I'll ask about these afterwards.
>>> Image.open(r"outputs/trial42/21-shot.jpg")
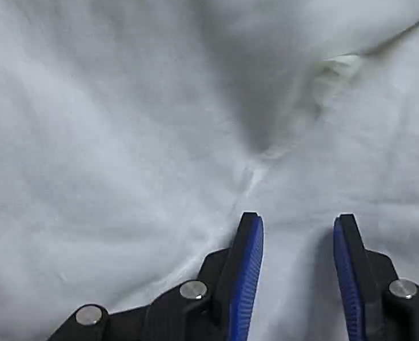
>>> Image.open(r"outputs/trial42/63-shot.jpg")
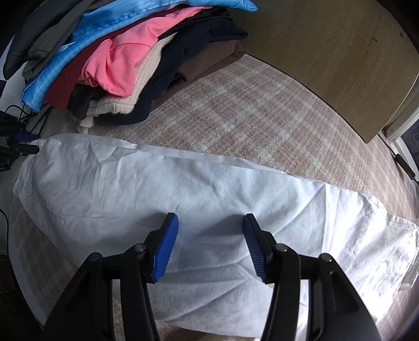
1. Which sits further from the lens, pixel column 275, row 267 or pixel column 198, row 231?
Pixel column 198, row 231
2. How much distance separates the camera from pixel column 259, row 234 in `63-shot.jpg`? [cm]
9.1 cm
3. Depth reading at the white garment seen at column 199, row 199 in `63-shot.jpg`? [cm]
13.3 cm
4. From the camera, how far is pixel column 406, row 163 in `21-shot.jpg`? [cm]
11.9 cm
